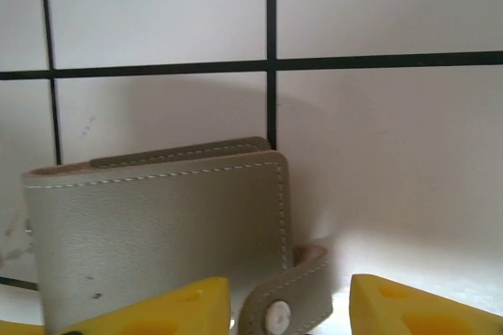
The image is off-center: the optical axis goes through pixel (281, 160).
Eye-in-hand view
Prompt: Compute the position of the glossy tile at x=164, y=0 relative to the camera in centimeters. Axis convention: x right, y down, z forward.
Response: (-4.3, -6.0, 13.4)

